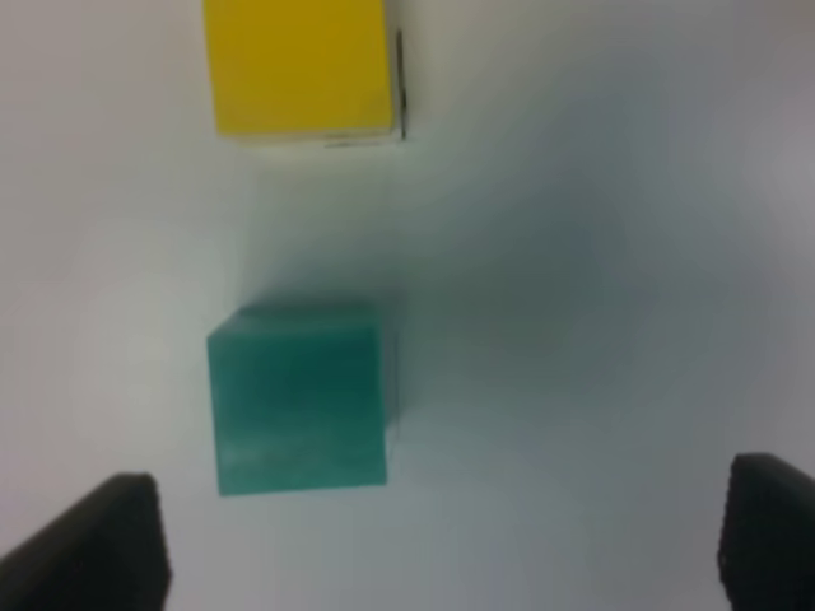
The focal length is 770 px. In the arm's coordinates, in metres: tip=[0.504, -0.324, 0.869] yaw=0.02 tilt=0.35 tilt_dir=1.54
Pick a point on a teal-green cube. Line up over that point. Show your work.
Teal-green cube: at (299, 397)
Where the gripper would land: (400, 399)
Error right in the image ≈ -0.025 m
Error up in the image ≈ 0.004 m
Image right, in the arm's axes = (cos(yaw), sin(yaw)) = (cos(0.02), sin(0.02)) = (1.000, 0.020)
Image up, in the arm's axes = (-sin(yaw), cos(yaw)) = (-0.020, 1.000)
Move = error right × image right + error up × image up = -0.025 × (1.000, 0.020) + 0.004 × (-0.020, 1.000) = (-0.025, 0.004) m
Target = tip + move = (0.504, -0.324) + (-0.025, 0.004) = (0.479, -0.320) m
Length of the move = √((-0.025)² + 0.004²) = 0.025 m
Lined up before the move (within 0.02 m)? 0.025 ≥ 0.02, so no
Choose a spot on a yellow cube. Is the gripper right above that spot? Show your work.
Yellow cube: at (299, 64)
Where the gripper would land: (400, 399)
Error right in the image ≈ -0.025 m
Error up in the image ≈ 0.083 m
Image right, in the arm's axes = (cos(yaw), sin(yaw)) = (cos(0.02), sin(0.02)) = (1.000, 0.020)
Image up, in the arm's axes = (-sin(yaw), cos(yaw)) = (-0.020, 1.000)
Move = error right × image right + error up × image up = -0.025 × (1.000, 0.020) + 0.083 × (-0.020, 1.000) = (-0.027, 0.083) m
Target = tip + move = (0.504, -0.324) + (-0.027, 0.083) = (0.477, -0.241) m
Length of the move = √((-0.027)² + 0.083²) = 0.087 m
Lined up (within 0.02 m)? 0.087 ≥ 0.02, so no
